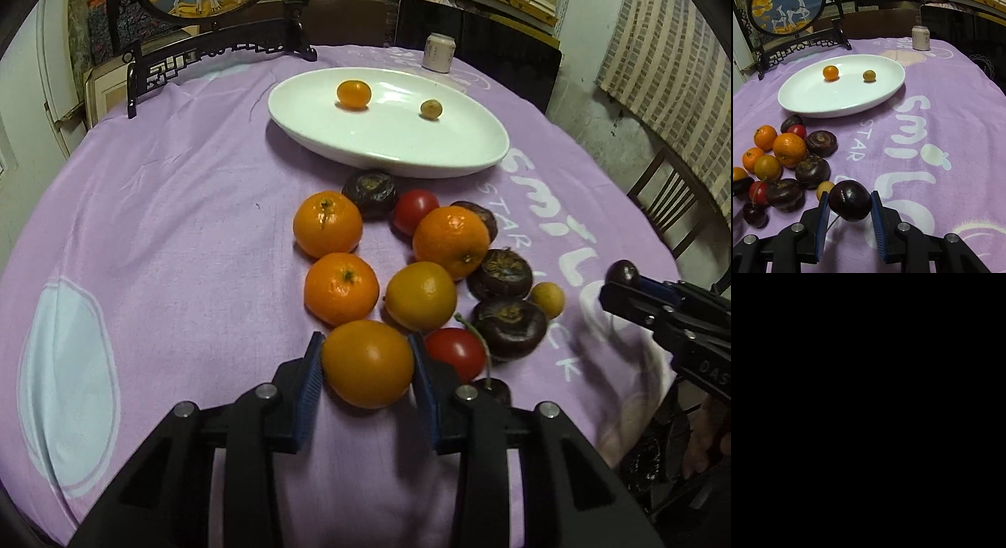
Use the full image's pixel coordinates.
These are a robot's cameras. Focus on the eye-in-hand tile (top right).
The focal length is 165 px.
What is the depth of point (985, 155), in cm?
16.1
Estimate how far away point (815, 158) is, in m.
0.186
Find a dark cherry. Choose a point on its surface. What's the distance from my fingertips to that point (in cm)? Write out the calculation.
Where the fingertips would meet: at (852, 200), depth ≈ 12.9 cm
Dark cherry: at (850, 201), depth ≈ 11.0 cm
Forward = object depth − fingertip depth = 11.0 − 12.9 = -1.9 cm
Right of the fingertips ≈ -0.2 cm
Down from the fingertips ≈ -0.5 cm
Distance = √(forward² + right² + down²) = √((-1.9)² + (-0.2)² + (-0.5)²) = 2.0 cm
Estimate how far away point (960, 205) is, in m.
0.134
